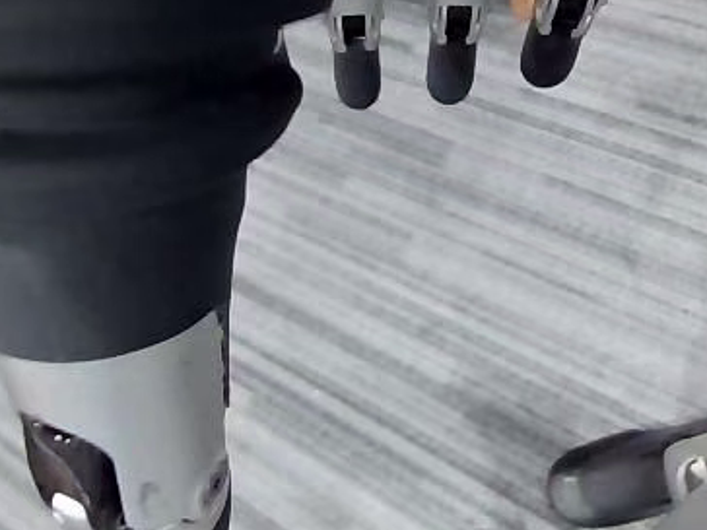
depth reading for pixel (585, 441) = 0.54 m
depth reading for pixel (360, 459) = 0.61 m
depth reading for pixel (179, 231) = 0.06 m
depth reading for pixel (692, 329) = 0.53 m
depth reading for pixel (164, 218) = 0.06 m
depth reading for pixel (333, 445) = 0.62 m
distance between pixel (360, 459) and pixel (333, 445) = 0.03 m
